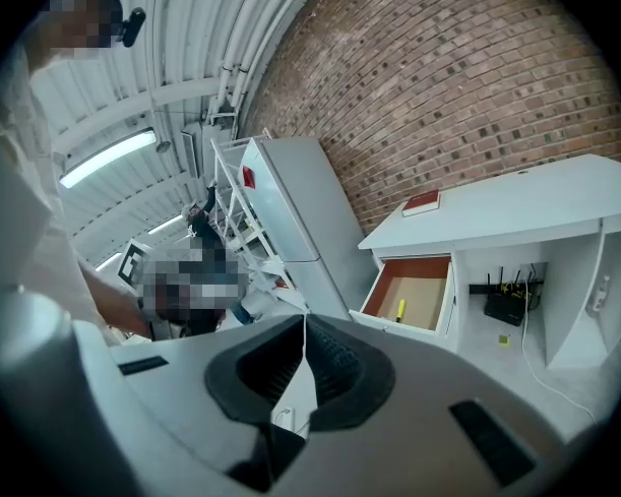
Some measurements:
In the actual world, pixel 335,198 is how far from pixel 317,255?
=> About 0.467 m, straight-line.
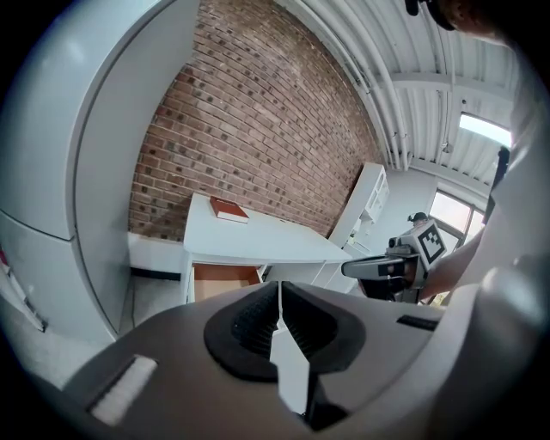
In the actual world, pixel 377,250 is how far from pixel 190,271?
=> About 2.815 m, straight-line.
